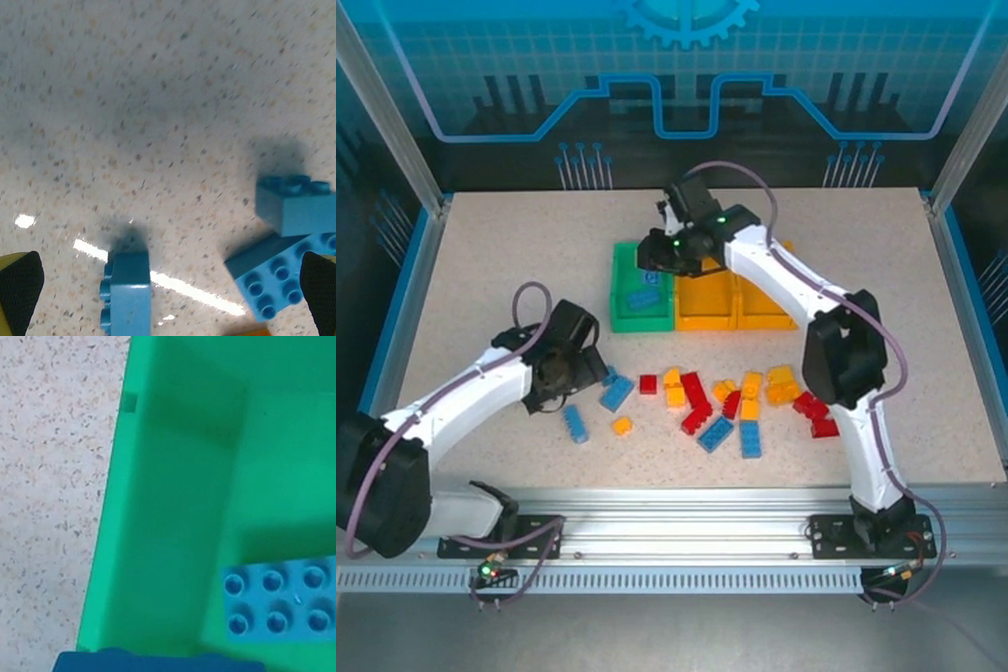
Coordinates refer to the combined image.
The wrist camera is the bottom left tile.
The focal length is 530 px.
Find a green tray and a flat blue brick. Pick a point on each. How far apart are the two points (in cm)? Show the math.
Green tray: pixel (118, 535), depth ≈ 17.9 cm
Flat blue brick: pixel (304, 595), depth ≈ 20.2 cm
Offset across the image ≈ 7.3 cm
Depth offset = 20.2 − 17.9 = 2.3 cm
Straight-line distance = √(offset across the image² + depth offset²) = √(7.3² + 2.3²) = 7.7 cm
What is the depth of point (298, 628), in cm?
20.2
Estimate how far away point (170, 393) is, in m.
0.179
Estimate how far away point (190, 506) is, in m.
0.205
